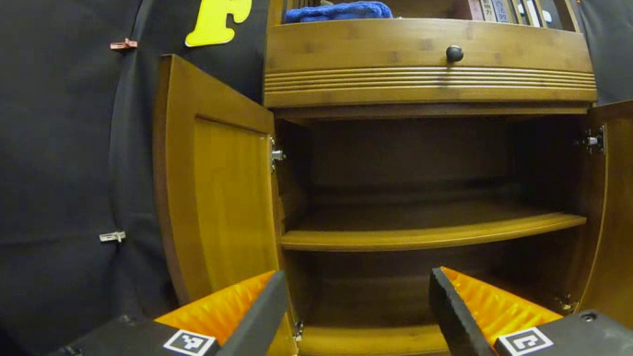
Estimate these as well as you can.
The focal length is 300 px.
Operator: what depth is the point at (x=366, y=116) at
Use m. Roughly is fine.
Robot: The depth is 0.41 m.
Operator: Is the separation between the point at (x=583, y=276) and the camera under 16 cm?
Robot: No.
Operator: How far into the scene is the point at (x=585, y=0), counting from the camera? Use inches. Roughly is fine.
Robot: I'd say 28 in.
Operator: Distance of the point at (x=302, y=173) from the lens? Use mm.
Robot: Looks like 662 mm.
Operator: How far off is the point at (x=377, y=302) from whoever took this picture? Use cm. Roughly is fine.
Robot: It's about 70 cm away.
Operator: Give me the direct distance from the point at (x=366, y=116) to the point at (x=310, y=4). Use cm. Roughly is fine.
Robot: approx 55 cm
